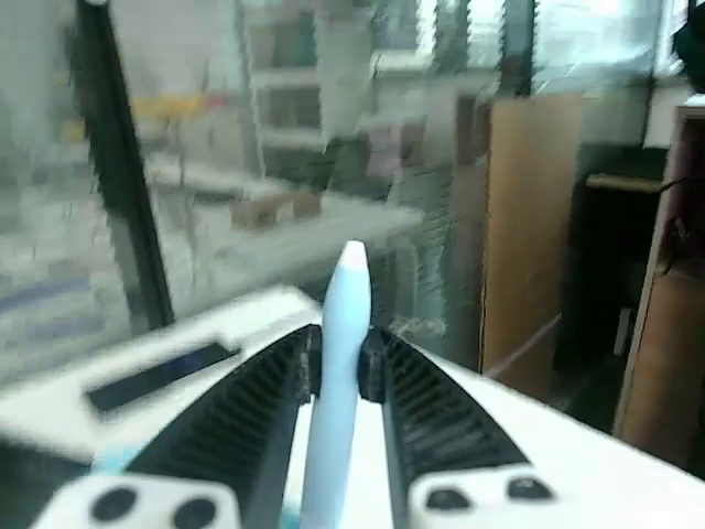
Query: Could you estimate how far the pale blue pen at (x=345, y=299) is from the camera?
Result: About 13.2 cm from the camera.
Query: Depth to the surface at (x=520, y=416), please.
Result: It's 49.0 cm away.
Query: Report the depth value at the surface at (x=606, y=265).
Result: Roughly 170.6 cm from the viewpoint.
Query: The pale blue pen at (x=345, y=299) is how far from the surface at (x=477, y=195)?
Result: Roughly 101.7 cm.
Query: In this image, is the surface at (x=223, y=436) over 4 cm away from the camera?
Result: Yes.
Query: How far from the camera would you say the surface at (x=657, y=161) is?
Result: Close to 151.4 cm.
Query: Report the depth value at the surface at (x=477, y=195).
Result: Close to 109.7 cm.
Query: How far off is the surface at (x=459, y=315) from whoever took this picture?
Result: Roughly 116.4 cm from the viewpoint.
